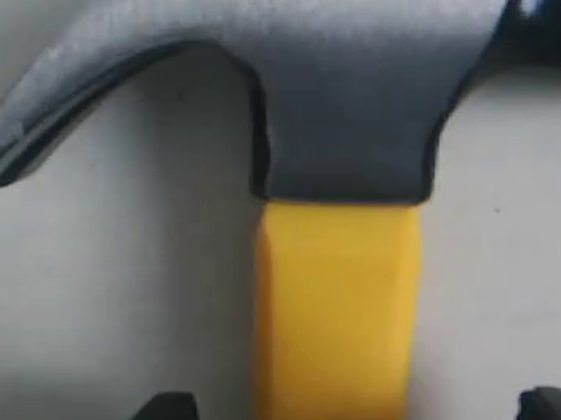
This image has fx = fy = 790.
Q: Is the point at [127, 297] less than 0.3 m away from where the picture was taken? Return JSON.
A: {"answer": true}
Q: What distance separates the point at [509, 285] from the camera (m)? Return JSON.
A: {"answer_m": 0.132}
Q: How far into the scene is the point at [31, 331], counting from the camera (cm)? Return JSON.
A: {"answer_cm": 14.3}
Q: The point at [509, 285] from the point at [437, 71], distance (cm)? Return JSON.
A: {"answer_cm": 4.7}
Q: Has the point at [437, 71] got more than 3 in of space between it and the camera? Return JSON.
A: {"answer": true}
